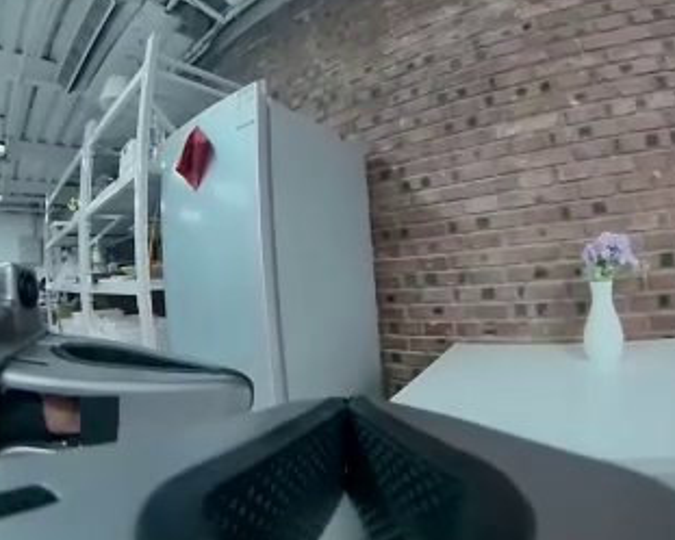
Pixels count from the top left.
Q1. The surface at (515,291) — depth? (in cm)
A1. around 95.4 cm

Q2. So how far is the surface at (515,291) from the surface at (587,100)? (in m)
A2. around 0.639 m

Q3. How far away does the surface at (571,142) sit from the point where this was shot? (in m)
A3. around 0.810 m

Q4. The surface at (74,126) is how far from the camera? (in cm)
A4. around 315.3 cm

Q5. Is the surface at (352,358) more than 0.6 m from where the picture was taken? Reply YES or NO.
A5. YES

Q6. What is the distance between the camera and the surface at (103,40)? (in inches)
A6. around 63.9 in

